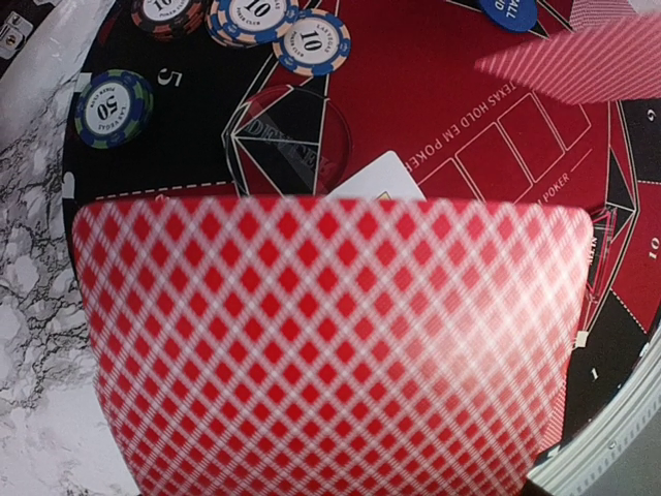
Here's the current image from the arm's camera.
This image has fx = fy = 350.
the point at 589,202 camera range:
19.4 cm
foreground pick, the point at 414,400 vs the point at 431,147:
The point at 414,400
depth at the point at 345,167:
16.6 cm
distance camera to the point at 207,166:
16.0 cm
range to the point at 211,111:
15.6 cm
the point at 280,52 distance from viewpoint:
15.3 cm
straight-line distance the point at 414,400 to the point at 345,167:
14.2 cm
